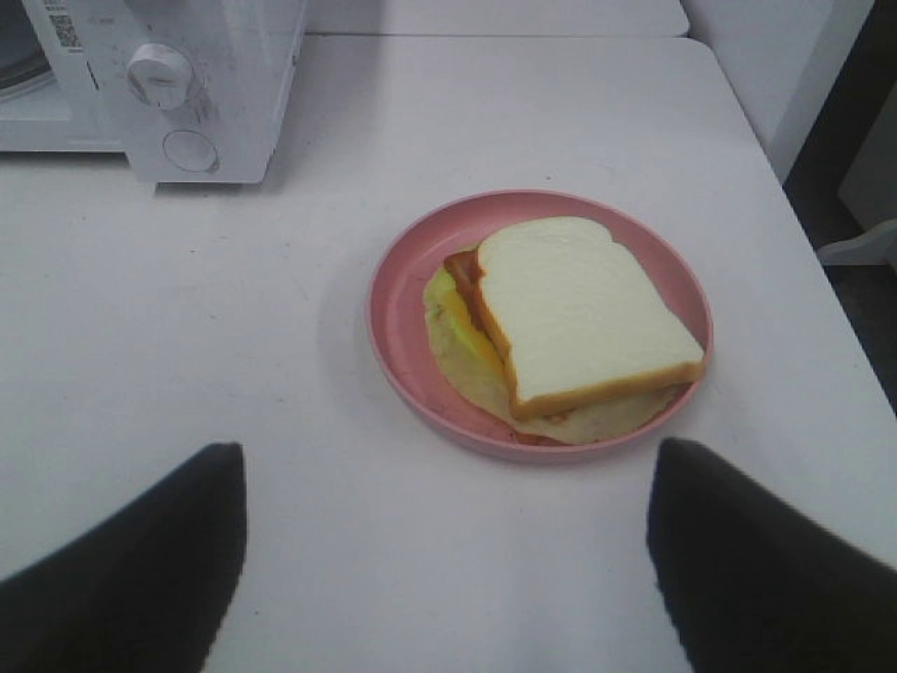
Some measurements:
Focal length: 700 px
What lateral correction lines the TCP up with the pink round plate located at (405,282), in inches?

Left: 0.8 in

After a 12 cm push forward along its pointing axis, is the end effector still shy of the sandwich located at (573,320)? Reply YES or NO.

YES

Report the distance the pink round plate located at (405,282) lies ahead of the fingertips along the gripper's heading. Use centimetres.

34.2 cm

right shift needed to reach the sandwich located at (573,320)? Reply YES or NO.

YES

